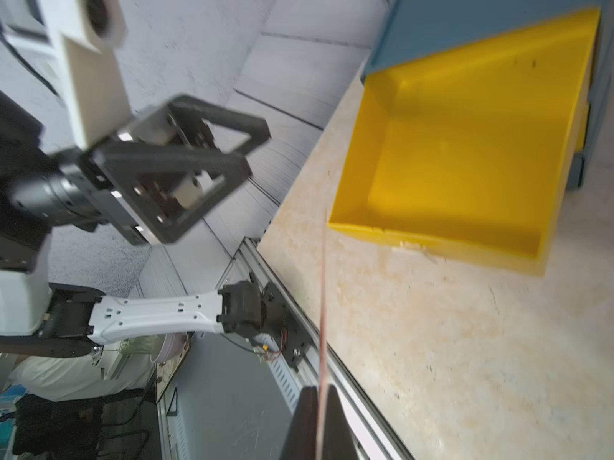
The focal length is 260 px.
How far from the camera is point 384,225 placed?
0.28 m

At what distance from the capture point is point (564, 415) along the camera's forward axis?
0.777ft

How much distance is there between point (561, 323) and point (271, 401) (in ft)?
1.55

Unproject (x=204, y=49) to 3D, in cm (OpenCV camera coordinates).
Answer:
(-20.9, -34.5, 56.3)

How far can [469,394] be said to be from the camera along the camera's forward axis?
295 millimetres

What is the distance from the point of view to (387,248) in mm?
444

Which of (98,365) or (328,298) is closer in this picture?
(328,298)

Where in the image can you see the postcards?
[322,318]

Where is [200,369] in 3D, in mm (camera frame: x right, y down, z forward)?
(-287, 355, 703)

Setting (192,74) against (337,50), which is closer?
(192,74)

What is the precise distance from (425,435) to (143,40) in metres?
0.76

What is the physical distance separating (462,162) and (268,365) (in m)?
0.50

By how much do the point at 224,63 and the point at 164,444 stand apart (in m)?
0.92

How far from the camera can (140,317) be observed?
0.41 m

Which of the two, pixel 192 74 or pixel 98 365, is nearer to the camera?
pixel 192 74

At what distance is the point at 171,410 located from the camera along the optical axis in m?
0.73

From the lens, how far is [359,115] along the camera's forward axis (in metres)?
0.28

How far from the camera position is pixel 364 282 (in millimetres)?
453
